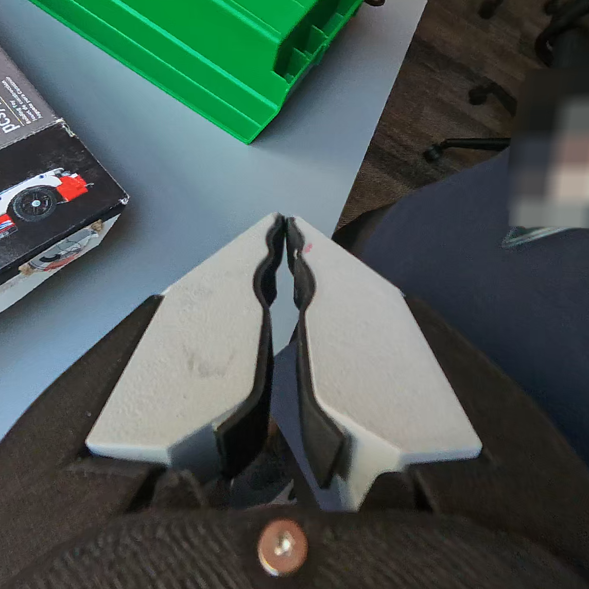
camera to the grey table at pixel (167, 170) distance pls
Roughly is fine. About 13 inches
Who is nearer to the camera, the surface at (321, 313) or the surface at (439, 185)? The surface at (321, 313)
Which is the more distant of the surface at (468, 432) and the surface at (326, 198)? The surface at (326, 198)
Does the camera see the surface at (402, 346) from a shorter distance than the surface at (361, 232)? Yes
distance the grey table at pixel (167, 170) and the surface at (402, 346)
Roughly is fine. About 12 inches
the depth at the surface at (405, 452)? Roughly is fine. About 3 inches
